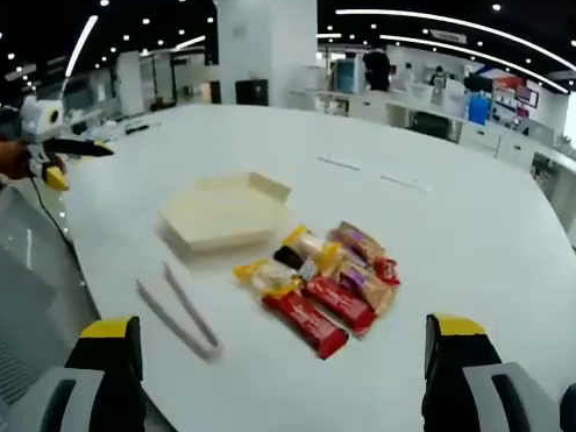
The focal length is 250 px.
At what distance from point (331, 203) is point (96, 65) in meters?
6.674

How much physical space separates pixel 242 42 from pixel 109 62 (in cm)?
407.5

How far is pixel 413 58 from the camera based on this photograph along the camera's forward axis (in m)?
5.116

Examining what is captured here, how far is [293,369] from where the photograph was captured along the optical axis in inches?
7.68

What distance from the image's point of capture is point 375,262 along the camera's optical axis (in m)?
0.299

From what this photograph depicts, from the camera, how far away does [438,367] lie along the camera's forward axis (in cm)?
6.4

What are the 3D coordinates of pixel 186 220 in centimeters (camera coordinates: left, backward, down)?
(16.6, -38.3, 0.8)

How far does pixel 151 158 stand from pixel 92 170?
247 mm

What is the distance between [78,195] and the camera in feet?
1.610

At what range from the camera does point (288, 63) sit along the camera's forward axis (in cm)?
274.6

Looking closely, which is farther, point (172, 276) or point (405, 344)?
point (172, 276)

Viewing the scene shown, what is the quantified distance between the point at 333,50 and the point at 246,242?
23.893ft

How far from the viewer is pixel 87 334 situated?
68 mm

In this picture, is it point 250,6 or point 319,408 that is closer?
point 319,408

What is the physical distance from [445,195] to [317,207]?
12.07 inches

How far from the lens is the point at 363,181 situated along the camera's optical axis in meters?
0.522

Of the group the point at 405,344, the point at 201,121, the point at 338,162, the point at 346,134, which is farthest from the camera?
the point at 201,121

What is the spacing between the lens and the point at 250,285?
0.927ft

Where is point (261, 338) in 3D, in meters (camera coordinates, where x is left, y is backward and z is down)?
(0.026, -0.224, 0.122)

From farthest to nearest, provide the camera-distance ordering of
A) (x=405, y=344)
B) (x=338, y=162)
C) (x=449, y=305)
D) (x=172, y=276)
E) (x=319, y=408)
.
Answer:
(x=338, y=162) > (x=172, y=276) > (x=449, y=305) > (x=405, y=344) > (x=319, y=408)

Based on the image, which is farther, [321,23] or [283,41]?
[321,23]

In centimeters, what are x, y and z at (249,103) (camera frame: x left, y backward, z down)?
(47.3, -281.4, -140.1)

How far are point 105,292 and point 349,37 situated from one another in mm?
7249
